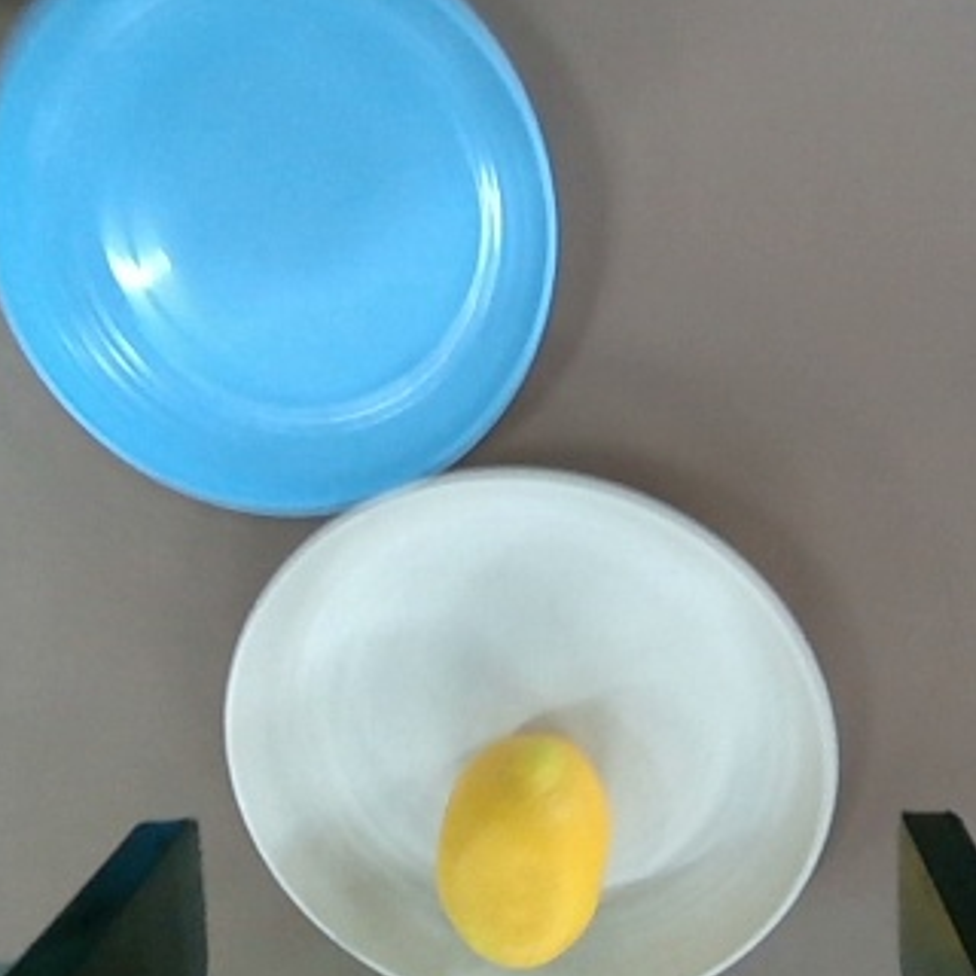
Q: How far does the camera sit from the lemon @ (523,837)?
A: 40.2 centimetres.
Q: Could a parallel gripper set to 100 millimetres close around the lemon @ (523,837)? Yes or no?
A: Yes.
